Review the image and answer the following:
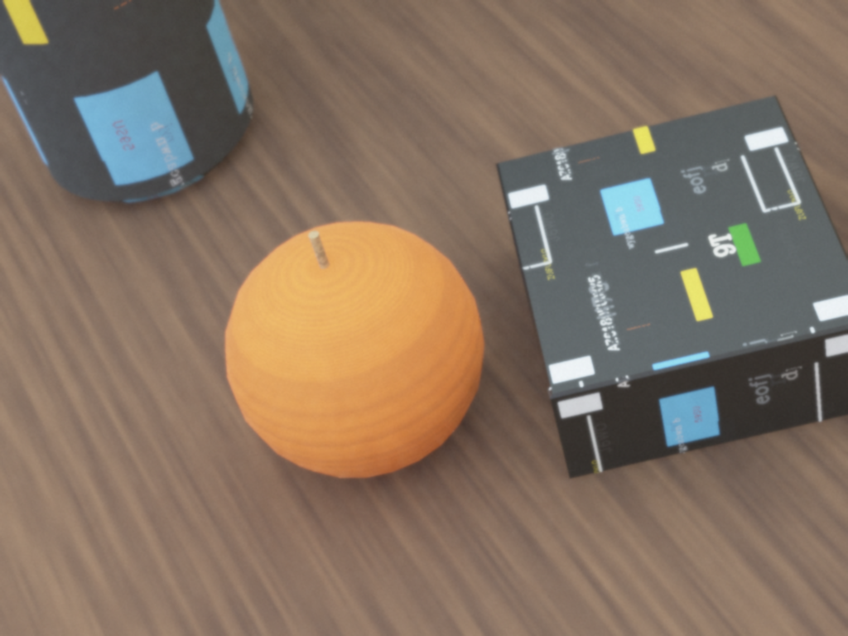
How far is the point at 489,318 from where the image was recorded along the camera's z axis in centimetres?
44.9

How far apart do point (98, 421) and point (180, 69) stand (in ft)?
0.355

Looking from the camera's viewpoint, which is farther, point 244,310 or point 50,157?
point 50,157

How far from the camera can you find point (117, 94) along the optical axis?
0.480 metres

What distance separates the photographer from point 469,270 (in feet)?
1.521

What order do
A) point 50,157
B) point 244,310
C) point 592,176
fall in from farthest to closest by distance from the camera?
point 50,157
point 592,176
point 244,310

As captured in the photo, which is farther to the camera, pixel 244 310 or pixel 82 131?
pixel 82 131

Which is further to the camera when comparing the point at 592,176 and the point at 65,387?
the point at 65,387

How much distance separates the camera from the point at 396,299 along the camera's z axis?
1.258 ft

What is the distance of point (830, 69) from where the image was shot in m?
0.489

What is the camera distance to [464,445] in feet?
1.377

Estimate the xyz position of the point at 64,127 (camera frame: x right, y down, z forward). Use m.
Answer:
(-0.107, -0.056, 0.491)

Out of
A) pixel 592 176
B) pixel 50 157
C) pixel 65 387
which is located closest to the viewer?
pixel 592 176

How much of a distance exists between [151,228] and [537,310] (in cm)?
15.4

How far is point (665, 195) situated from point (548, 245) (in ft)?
0.108

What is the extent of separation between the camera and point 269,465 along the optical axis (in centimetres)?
42.9

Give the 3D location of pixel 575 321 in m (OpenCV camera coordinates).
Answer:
(0.036, 0.001, 0.397)

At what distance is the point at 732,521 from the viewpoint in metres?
0.386

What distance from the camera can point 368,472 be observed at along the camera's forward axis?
399 millimetres

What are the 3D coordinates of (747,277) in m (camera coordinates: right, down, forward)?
(0.077, -0.010, 0.395)

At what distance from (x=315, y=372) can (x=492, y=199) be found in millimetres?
121

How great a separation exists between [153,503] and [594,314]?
4.93 inches

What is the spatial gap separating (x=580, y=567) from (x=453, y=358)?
0.057 m
